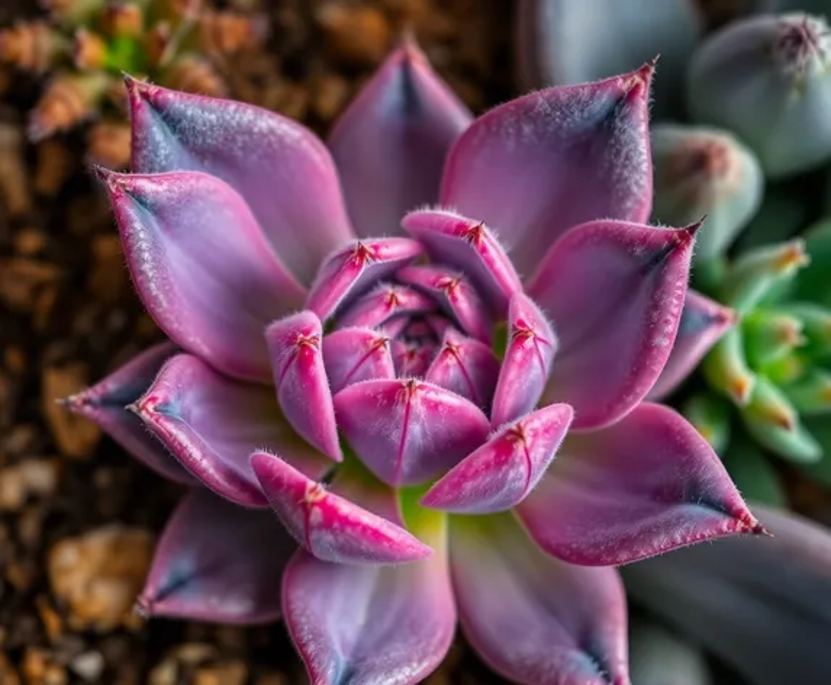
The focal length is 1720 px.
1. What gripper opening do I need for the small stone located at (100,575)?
Approximately 1.2 centimeters
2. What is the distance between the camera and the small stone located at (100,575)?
Approximately 22.2 centimeters
